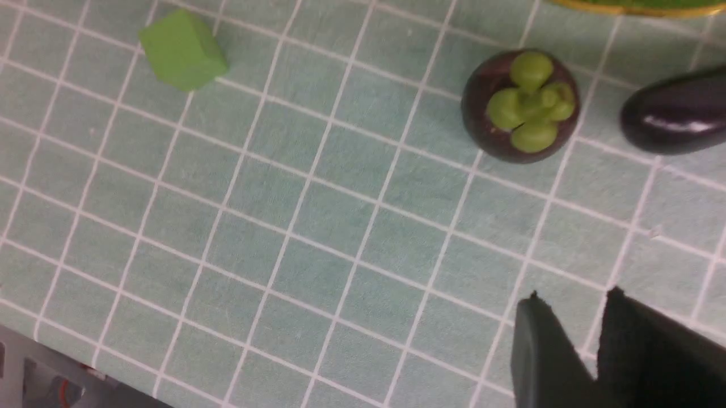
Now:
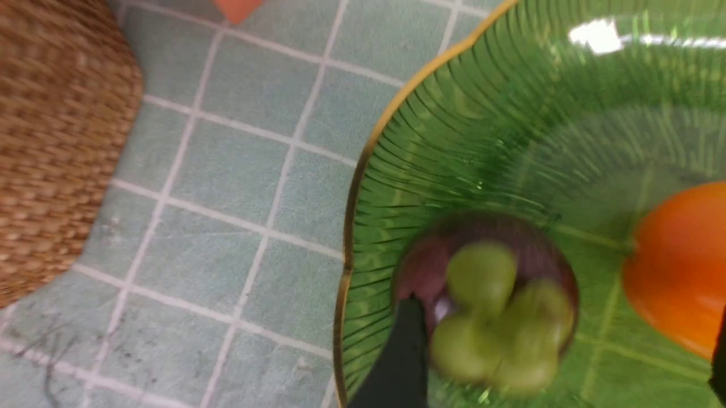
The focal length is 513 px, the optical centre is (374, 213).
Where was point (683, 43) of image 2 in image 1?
out of view
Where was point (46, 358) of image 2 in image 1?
out of view
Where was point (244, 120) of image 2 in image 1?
out of view
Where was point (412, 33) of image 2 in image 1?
out of view
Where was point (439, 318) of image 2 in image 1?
moved
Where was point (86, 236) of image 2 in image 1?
out of view
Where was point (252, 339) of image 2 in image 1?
out of view
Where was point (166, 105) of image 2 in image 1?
out of view
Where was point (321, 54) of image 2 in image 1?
out of view
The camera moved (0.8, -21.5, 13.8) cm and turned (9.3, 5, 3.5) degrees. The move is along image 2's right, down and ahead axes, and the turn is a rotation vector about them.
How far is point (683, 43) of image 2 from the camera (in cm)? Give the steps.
In image 1: out of view, so can't triangulate
Depth ≈ 19.4 cm
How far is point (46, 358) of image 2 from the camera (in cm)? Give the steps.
In image 1: out of view, so can't triangulate
Depth ≈ 22.3 cm
